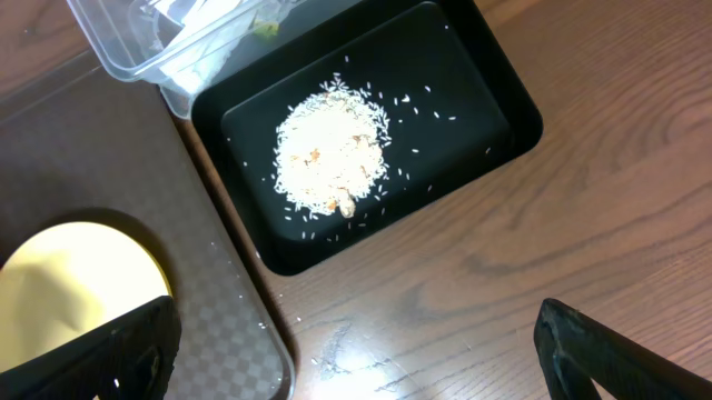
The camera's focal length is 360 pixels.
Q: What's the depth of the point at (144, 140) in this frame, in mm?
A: roughly 366 millimetres
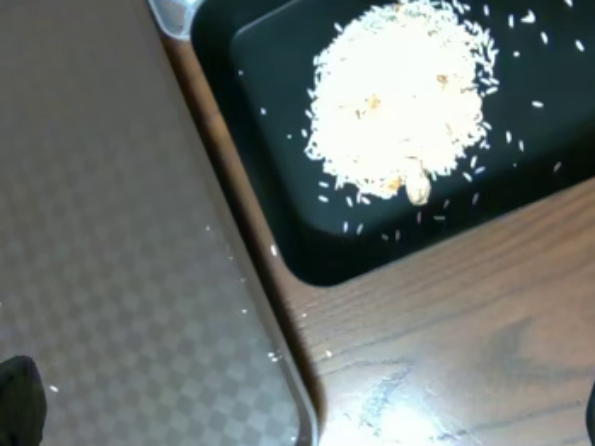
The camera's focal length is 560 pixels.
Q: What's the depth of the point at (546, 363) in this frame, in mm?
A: roughly 323 millimetres
